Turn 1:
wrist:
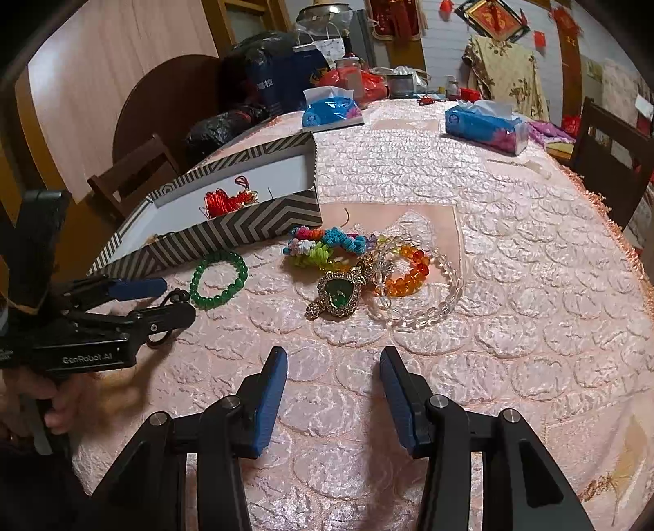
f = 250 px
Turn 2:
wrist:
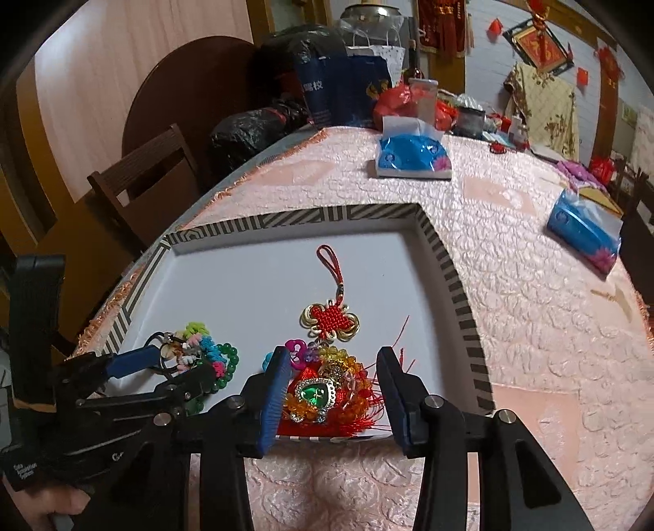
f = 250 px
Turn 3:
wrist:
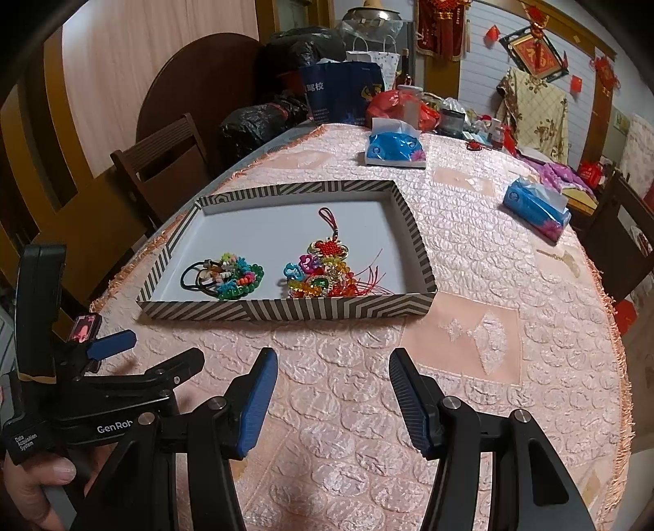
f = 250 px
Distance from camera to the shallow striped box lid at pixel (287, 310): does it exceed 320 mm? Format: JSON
{"result": false}

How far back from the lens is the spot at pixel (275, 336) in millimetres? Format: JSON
{"result_mm": 238}

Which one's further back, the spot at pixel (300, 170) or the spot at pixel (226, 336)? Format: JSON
{"result": "spot at pixel (300, 170)"}

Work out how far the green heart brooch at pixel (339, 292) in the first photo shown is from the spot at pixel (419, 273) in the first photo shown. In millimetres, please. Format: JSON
{"result_mm": 51}

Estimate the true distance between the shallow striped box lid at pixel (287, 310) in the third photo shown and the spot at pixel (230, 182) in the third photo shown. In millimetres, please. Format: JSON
{"result_mm": 403}

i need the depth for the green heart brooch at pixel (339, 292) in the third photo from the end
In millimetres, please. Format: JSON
{"result_mm": 151}

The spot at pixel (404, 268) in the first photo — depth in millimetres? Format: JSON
{"result_mm": 164}

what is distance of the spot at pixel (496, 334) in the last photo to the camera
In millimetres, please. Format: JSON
{"result_mm": 219}

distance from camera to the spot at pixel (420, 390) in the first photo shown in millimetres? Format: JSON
{"result_mm": 84}

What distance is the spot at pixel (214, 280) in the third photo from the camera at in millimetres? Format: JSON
{"result_mm": 292}

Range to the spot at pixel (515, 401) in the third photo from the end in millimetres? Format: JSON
{"result_mm": 91}

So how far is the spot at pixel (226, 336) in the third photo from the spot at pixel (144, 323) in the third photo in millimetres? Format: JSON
{"result_mm": 128}

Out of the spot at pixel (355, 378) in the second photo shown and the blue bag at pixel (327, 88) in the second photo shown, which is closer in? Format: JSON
{"result": "spot at pixel (355, 378) in the second photo shown"}

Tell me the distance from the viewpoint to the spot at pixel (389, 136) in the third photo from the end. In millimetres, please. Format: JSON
{"result_mm": 364}

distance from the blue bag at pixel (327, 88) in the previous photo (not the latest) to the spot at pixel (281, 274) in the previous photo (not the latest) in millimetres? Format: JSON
{"result_mm": 703}

